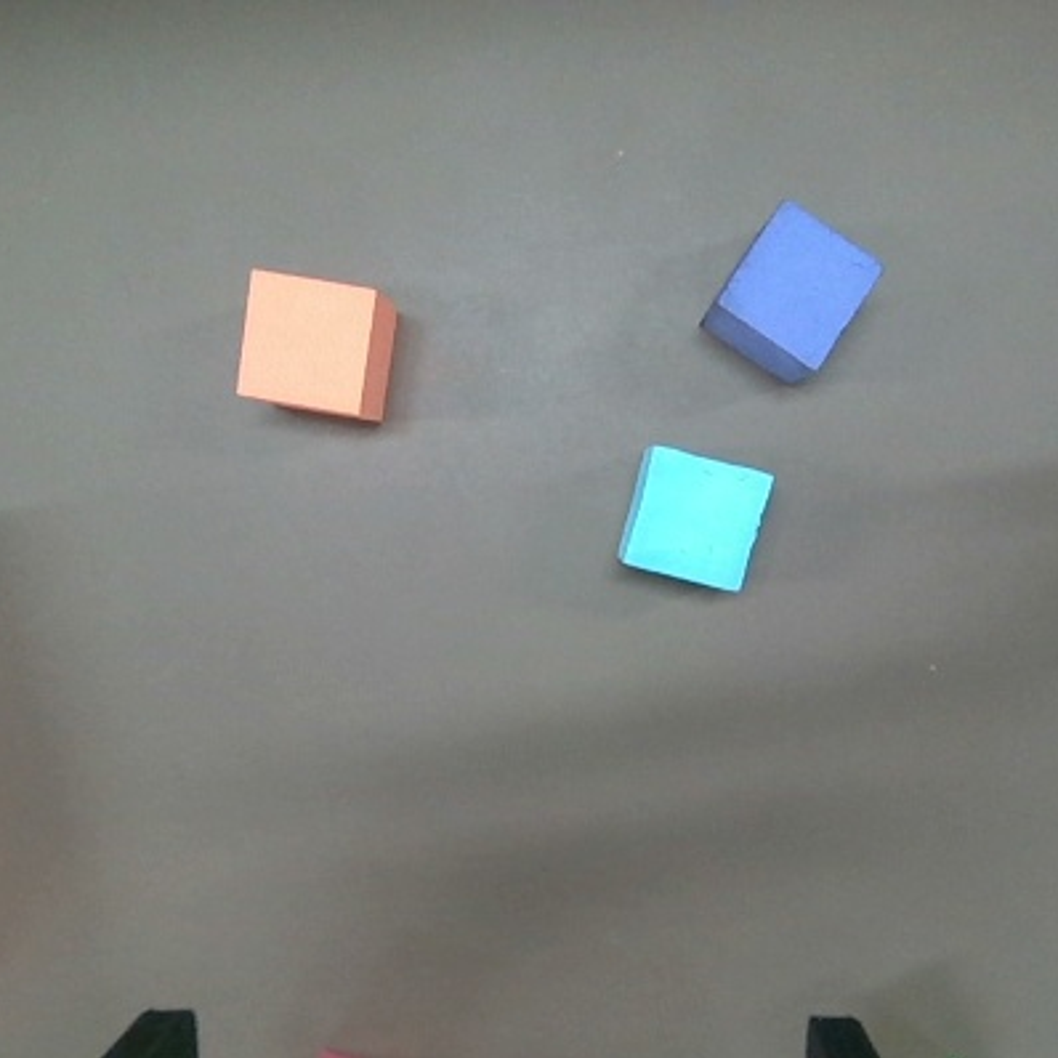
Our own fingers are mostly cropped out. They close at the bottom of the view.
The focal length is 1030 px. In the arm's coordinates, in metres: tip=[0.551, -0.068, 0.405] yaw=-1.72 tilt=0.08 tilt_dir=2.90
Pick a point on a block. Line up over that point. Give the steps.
Block: at (804, 280)
Going straight down, the gripper lands at: (558, 639)
Gap right in the picture ≈ 0.120 m
Gap up in the picture ≈ 0.179 m
Picture right, in the arm's axes = (cos(yaw), sin(yaw)) = (cos(-1.72), sin(-1.72)) = (-0.149, -0.989)
Picture up, in the arm's axes = (-sin(yaw), cos(yaw)) = (0.989, -0.149)
Move = gap right × picture right + gap up × picture up = 0.120 × (-0.149, -0.989) + 0.179 × (0.989, -0.149) = (0.159, -0.145) m
Target = tip + move = (0.551, -0.068) + (0.159, -0.145) = (0.710, -0.213) m
Distance to move = √(0.159² + (-0.145)²) = 0.215 m
Already lined up (within 0.02 m)? 0.215 ≥ 0.02, so no
